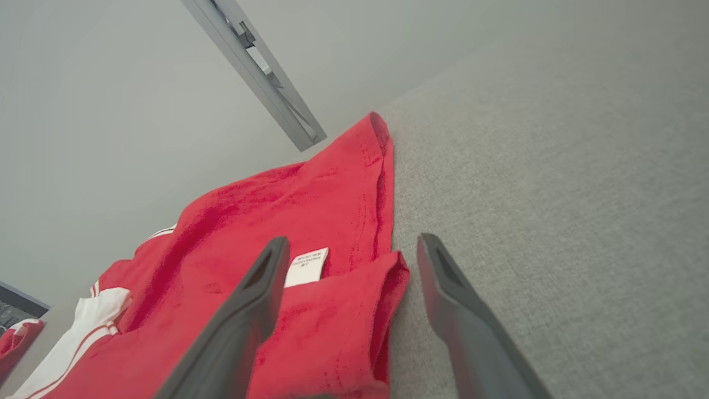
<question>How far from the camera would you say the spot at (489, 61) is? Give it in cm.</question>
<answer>approx. 30.3 cm</answer>
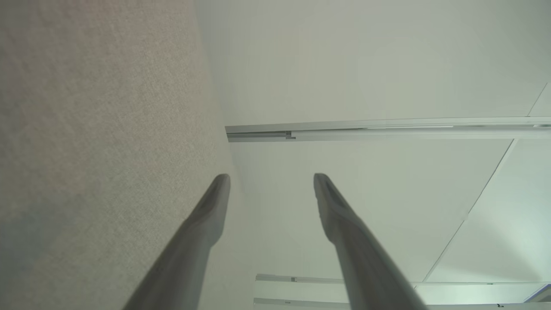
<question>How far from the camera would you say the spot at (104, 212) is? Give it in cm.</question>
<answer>approx. 14.0 cm</answer>
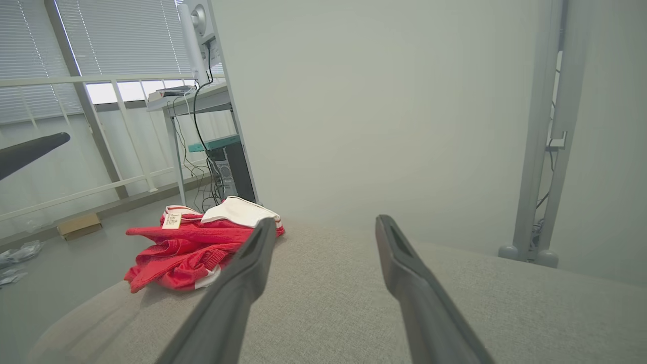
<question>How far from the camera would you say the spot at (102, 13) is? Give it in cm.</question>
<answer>approx. 146.1 cm</answer>
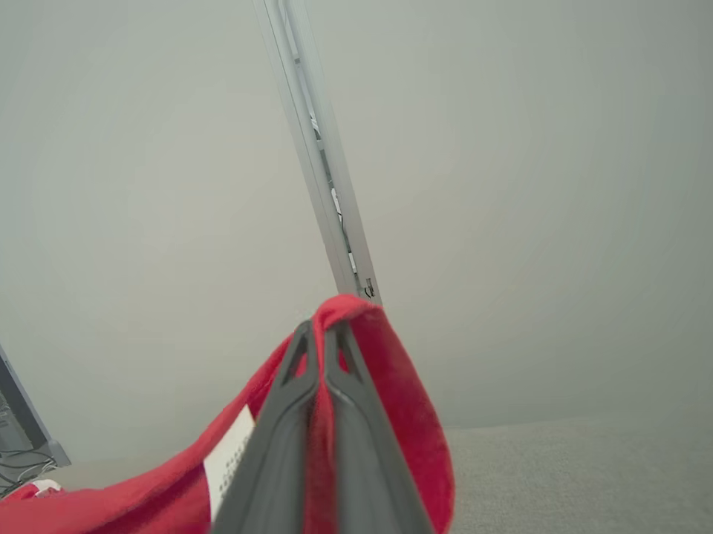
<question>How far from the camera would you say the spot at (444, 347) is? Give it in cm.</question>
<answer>approx. 63.6 cm</answer>
